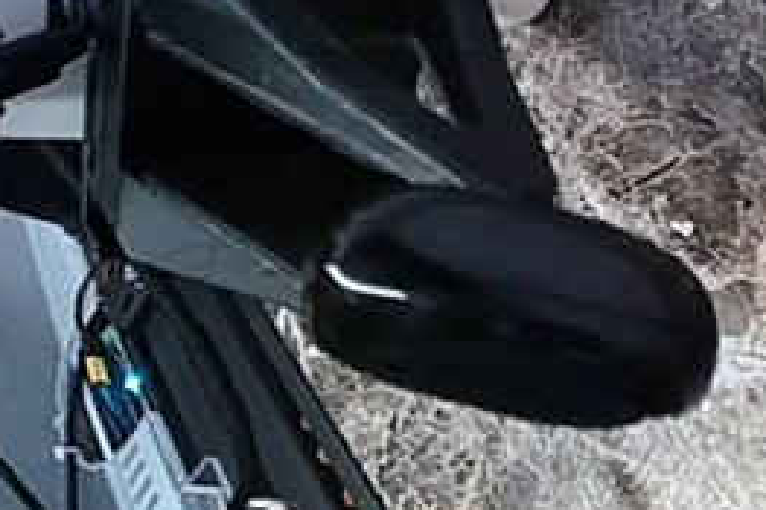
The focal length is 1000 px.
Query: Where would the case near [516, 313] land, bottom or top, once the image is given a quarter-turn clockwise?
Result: bottom
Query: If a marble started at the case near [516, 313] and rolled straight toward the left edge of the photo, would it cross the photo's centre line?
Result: yes
